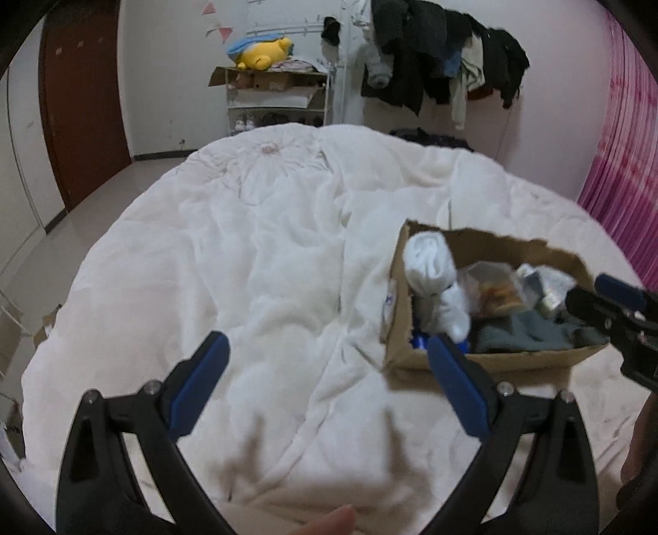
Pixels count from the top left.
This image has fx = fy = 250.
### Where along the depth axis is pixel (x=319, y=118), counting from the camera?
1592 mm

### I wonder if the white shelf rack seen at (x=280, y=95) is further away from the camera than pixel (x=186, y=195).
yes

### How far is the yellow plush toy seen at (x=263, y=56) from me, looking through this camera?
1146 mm

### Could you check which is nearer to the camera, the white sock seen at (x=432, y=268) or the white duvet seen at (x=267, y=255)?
the white sock

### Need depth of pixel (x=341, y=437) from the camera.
162 mm

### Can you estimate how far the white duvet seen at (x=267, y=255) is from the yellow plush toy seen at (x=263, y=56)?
1584 mm

